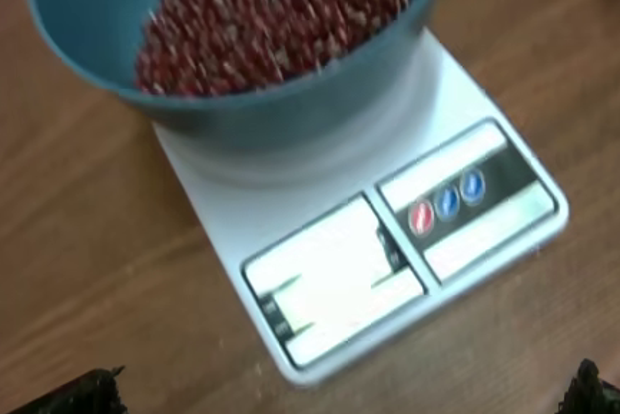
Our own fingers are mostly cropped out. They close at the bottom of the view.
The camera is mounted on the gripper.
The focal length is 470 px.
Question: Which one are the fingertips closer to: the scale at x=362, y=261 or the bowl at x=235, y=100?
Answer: Closer one's the bowl.

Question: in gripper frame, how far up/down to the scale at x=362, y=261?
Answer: Shift 3.2 cm down.

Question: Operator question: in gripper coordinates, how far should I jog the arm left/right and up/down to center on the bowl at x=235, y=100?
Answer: Shift 3.5 cm left and 4.5 cm up.

